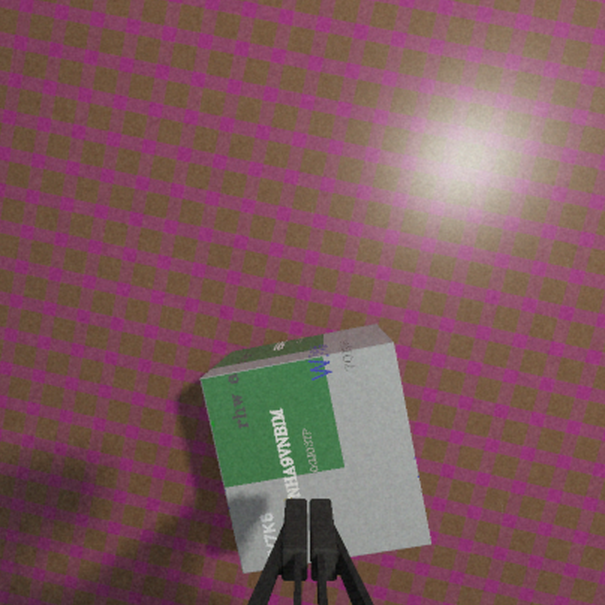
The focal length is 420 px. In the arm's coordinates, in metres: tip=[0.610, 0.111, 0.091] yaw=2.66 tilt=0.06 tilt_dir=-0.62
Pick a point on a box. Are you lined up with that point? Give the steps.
Box: pixel (316, 441)
Where the gripper would land: (313, 441)
Gap right in the image ≈ 0.002 m
Gap up in the image ≈ 0.001 m
Image right, in the arm's axes = (cos(yaw), sin(yaw)) = (cos(2.66), sin(2.66)) = (-0.886, 0.463)
Image up, in the arm's axes = (-sin(yaw), cos(yaw)) = (-0.463, -0.886)
Move = gap right × image right + gap up × image up = 0.002 × (-0.886, 0.463) + 0.001 × (-0.463, -0.886) = (-0.002, 0.000) m
Target = tip + move = (0.610, 0.111) + (-0.002, 0.000) = (0.608, 0.111) m
Length of the move = √((-0.002)² + 0.000²) = 0.002 m
Lined up (within 0.02 m)? 0.002 < 0.02, so yes
